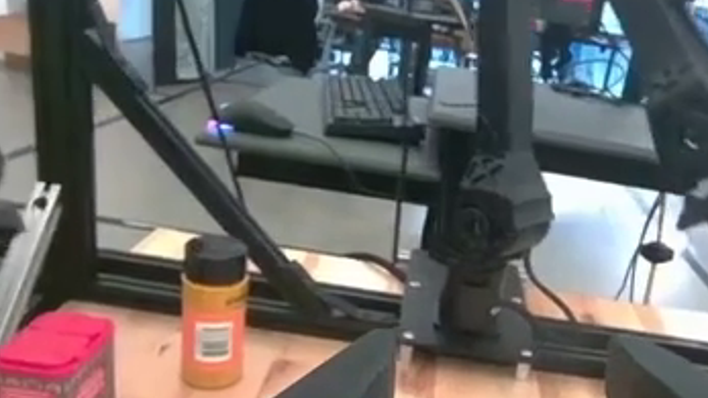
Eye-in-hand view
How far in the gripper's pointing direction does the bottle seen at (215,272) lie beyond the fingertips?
34.4 centimetres more.

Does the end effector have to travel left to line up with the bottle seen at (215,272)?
yes

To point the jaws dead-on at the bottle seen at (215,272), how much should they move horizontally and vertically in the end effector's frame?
Shift 18.3 centimetres left and 13.2 centimetres down.

